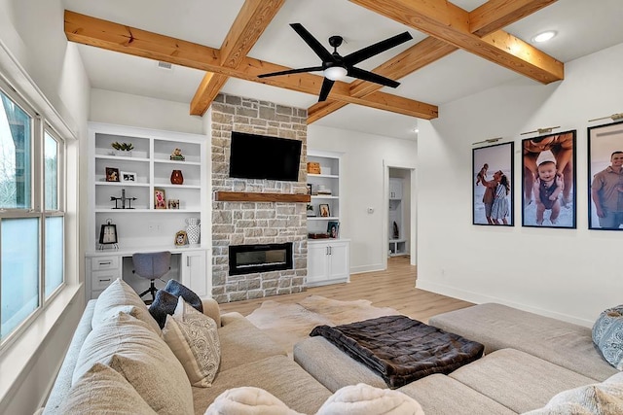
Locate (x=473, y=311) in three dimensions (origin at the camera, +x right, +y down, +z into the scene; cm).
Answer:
(136, 87, 274)

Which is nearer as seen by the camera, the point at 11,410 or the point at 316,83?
the point at 11,410

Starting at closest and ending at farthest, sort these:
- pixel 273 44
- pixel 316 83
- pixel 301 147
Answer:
pixel 273 44 < pixel 316 83 < pixel 301 147

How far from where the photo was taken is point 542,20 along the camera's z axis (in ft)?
8.94

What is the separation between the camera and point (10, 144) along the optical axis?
71.1 inches

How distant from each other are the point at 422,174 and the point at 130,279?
4625mm

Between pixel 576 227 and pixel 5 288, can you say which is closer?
pixel 5 288

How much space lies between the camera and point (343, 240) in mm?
5766

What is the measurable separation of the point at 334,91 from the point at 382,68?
0.66m

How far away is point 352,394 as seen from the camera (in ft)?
2.44

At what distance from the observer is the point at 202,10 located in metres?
2.61

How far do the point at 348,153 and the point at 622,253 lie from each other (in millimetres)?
4270

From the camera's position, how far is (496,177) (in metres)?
4.17

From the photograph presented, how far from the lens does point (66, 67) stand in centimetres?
273

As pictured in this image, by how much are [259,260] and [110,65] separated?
304 centimetres

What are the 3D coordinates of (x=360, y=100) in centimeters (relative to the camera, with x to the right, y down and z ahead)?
(63, -137, 420)

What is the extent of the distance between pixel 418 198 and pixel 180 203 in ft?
12.3

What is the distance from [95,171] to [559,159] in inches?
221

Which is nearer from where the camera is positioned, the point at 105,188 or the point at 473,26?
the point at 473,26

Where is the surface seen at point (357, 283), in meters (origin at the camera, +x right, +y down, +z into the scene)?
(0.80, 1.31, 5.64)

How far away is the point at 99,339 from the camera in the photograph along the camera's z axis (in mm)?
1093

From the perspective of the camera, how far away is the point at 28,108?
199 cm

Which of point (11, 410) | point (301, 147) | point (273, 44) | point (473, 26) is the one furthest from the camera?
point (301, 147)
